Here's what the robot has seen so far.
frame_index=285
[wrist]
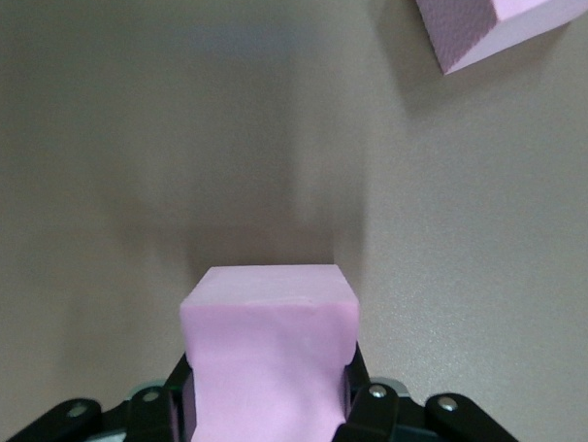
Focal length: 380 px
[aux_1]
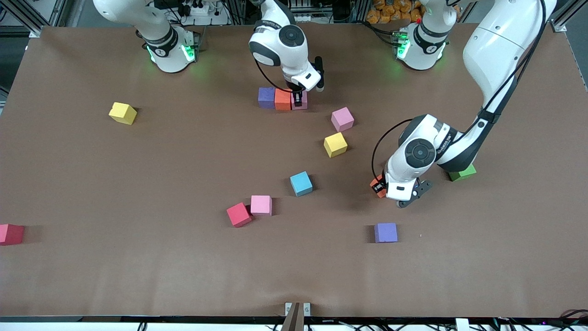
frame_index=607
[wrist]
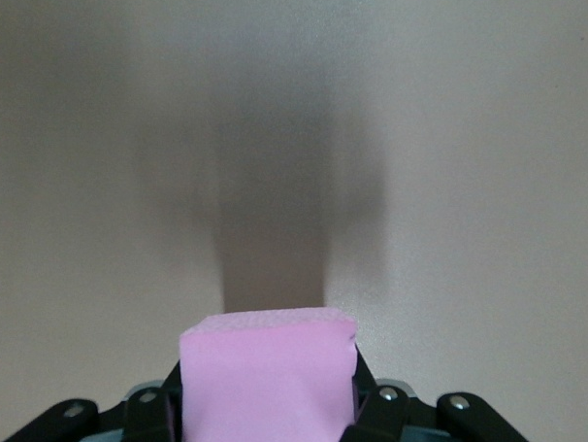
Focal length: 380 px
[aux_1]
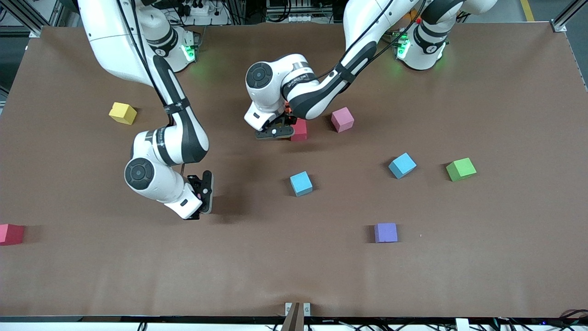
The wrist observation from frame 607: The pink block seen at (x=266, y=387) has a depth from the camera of 4.7 inches.
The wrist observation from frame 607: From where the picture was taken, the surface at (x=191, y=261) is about 9.0 inches away.
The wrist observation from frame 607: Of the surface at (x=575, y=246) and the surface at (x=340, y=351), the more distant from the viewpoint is the surface at (x=575, y=246).
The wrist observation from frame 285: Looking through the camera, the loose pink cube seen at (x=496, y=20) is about 4.8 inches away.
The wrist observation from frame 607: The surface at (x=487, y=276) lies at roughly 8.7 inches from the camera.
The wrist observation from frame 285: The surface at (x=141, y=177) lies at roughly 7.7 inches from the camera.
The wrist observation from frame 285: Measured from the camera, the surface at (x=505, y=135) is 7.1 inches away.
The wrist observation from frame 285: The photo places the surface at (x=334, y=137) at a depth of 7.3 inches.
